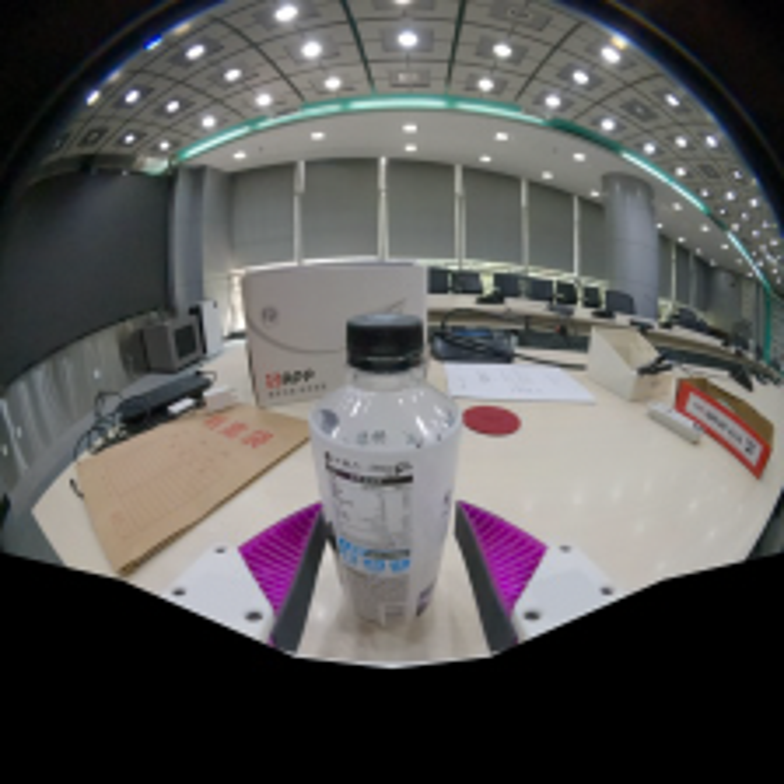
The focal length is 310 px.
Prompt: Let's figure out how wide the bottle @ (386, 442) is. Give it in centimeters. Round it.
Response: 6 cm

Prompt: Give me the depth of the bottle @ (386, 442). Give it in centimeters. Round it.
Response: 11 cm

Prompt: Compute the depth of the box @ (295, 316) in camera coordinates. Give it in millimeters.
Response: 447 mm

